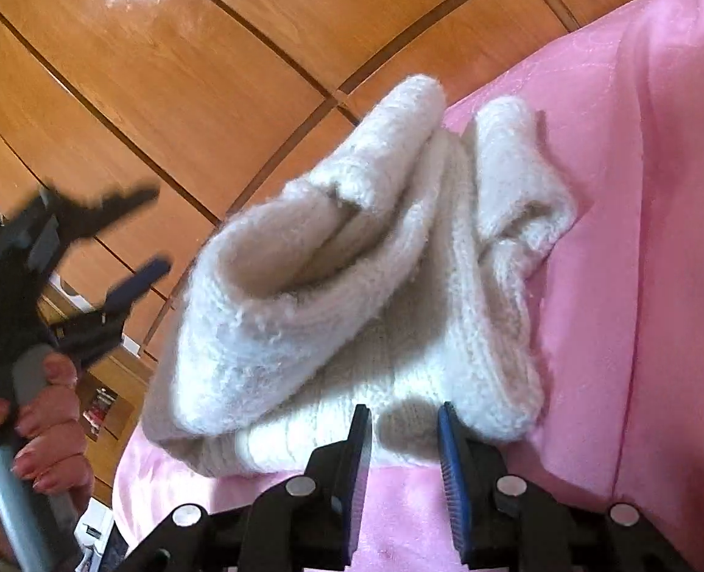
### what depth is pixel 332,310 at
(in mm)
114 millimeters

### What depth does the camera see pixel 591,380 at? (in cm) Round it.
8 centimeters

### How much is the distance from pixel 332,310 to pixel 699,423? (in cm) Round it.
11 centimeters

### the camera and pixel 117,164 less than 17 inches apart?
no

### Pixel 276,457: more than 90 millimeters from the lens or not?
yes

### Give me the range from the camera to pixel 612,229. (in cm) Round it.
11 centimeters

